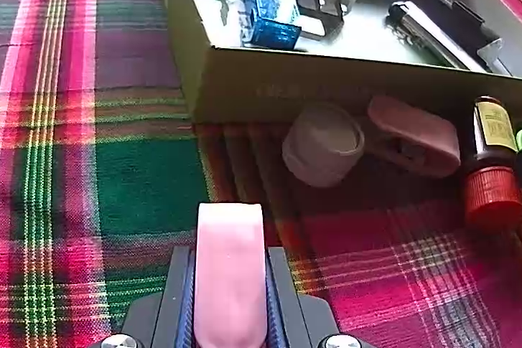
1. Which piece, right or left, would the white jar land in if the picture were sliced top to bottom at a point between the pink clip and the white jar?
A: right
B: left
B
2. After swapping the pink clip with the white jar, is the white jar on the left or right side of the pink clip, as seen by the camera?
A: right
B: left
A
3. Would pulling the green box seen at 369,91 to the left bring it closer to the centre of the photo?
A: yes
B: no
A
